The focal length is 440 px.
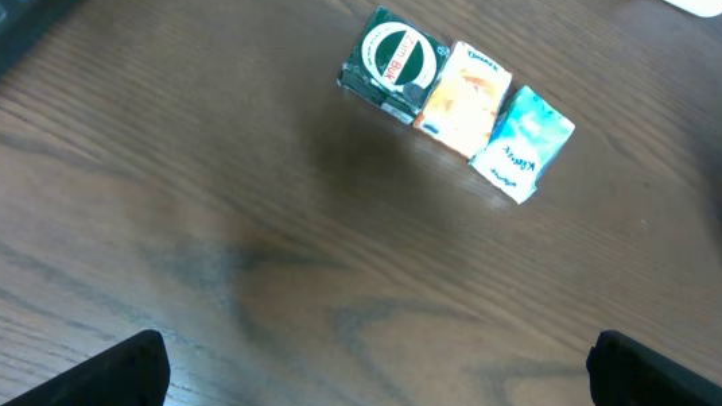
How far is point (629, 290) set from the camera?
0.34 meters

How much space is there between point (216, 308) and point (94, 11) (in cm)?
20.6

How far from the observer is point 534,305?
0.32m

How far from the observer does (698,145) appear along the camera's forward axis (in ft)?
1.33

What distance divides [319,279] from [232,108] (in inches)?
5.00

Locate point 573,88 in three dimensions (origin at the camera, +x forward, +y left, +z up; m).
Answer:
(0.380, -0.188, 0.101)

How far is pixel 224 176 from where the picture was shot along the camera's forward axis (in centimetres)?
28.1

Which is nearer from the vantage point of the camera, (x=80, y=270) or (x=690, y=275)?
(x=80, y=270)

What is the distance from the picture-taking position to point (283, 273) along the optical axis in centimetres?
27.6

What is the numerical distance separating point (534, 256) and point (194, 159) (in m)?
0.25

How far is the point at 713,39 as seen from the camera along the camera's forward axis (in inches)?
17.76

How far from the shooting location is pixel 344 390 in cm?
26.9

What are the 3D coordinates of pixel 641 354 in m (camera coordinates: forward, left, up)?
(0.078, -0.052, -0.028)

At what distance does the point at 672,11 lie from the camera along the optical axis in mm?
444

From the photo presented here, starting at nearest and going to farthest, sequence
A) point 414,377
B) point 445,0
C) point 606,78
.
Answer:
point 414,377, point 445,0, point 606,78

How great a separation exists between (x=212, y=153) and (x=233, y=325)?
10.8 cm

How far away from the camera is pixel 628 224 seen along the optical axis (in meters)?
0.36

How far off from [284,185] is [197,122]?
0.226 ft

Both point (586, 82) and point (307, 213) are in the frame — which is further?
point (586, 82)

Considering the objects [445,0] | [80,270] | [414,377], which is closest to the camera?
[80,270]

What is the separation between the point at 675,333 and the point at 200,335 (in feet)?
1.19

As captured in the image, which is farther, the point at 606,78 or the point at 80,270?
the point at 606,78

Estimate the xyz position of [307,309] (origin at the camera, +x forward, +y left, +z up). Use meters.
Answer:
(0.275, 0.033, -0.067)
